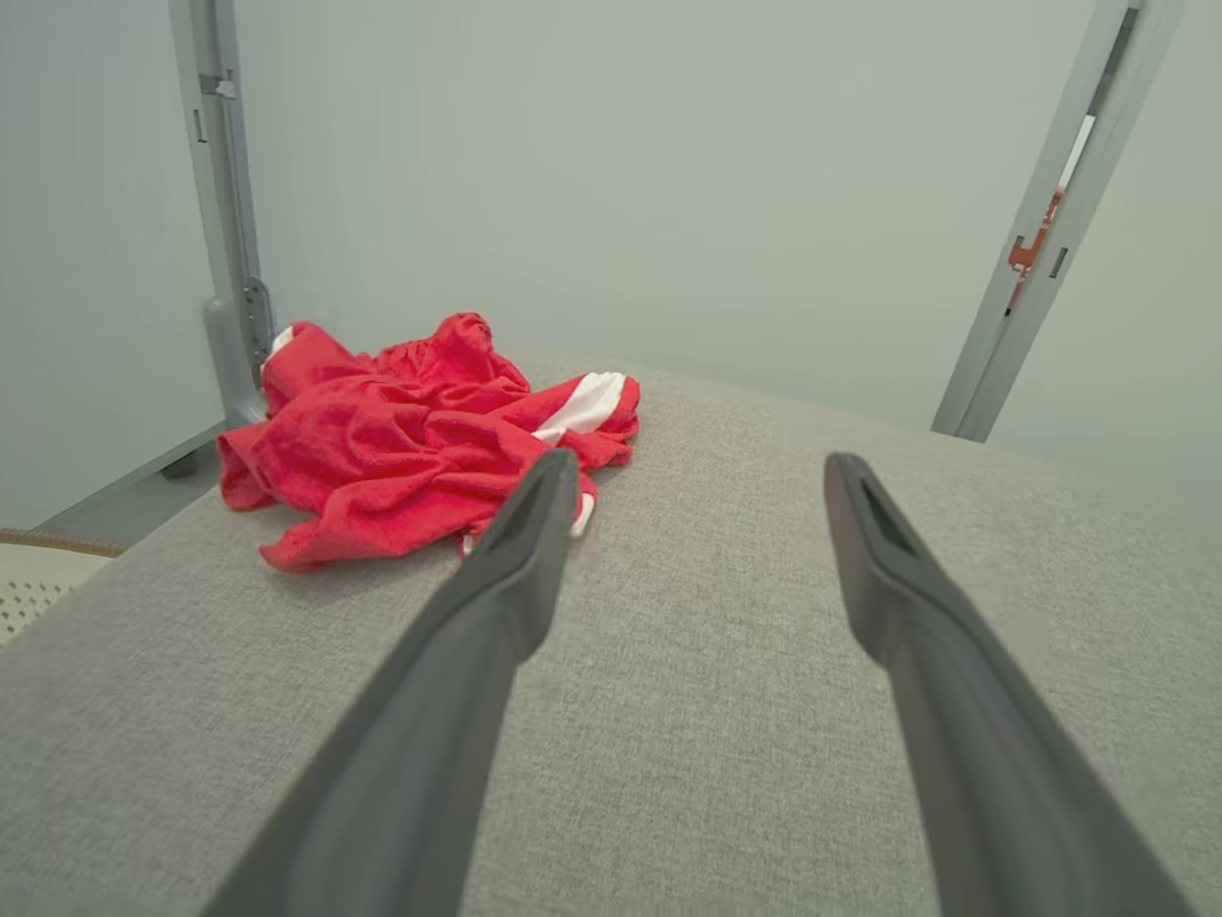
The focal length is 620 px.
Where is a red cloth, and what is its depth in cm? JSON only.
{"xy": [396, 443], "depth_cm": 29.1}
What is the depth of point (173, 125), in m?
0.648
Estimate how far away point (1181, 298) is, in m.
0.690
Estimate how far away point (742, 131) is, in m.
0.693
